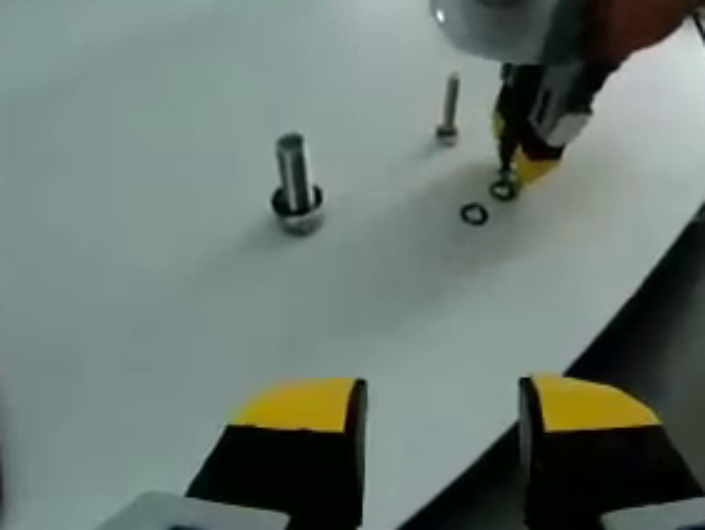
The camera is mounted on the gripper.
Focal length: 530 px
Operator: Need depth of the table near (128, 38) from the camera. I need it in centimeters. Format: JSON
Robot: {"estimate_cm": 53.1}
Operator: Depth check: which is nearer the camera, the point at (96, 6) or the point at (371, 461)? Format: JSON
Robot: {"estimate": "point at (371, 461)"}
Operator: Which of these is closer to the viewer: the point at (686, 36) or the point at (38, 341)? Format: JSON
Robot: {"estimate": "point at (38, 341)"}
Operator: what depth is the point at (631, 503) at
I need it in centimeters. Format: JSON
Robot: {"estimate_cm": 6.6}
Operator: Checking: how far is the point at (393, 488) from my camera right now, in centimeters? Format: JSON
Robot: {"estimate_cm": 26.0}
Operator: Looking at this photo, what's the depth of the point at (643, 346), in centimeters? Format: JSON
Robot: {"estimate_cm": 31.5}
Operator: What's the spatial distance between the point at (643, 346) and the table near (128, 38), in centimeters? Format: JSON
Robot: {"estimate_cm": 59.1}
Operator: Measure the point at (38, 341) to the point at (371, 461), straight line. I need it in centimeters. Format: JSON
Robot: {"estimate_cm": 22.4}
